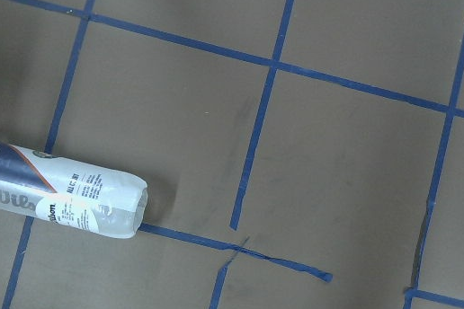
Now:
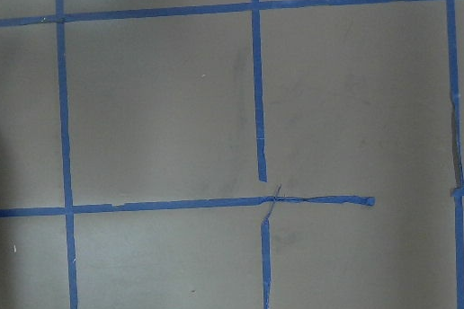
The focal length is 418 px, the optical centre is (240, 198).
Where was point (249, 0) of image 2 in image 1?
[270, 57]
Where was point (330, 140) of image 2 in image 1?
[307, 209]
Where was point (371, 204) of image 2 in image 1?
[328, 280]
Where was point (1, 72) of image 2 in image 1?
[10, 47]
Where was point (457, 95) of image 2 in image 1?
[433, 202]
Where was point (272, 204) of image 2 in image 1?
[234, 253]
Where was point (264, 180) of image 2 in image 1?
[234, 228]
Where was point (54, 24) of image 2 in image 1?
[78, 19]
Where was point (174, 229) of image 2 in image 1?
[133, 250]
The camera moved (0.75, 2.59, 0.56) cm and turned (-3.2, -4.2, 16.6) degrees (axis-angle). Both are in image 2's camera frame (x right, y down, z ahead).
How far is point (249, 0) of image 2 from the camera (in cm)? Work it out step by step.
Same point in image 1: (270, 57)
Lens distortion: small
With the camera's turn undone = (270, 57) rotated by (3.2, 4.2, -16.6) degrees = (255, 23)
Disparity in y = 23 - 0 = 23 px
Pixels from centre = 23 - 198 = -175 px
Depth = (focal length * move down - pixels from centre * move ahead) / disparity = (418 * 2.59 - (-175) * 0.56) / 23 = (1082.62 - (-98)) / 23 = 1180.62 / 23 = 51.3 cm
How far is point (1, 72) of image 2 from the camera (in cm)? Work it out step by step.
Same point in image 1: (10, 47)
Lens distortion: small
With the camera's turn undone = (10, 47) rotated by (3.2, 4.2, -16.6) degrees = (9, 94)
Disparity in y = 94 - 72 = 22 px
Pixels from centre = 94 - 198 = -104 px
Depth = (focal length * move down - pixels from centre * move ahead) / disparity = (418 * 2.59 - (-104) * 0.56) / 22 = (1082.62 - (-58.24)) / 22 = 1140.86 / 22 = 51.9 cm
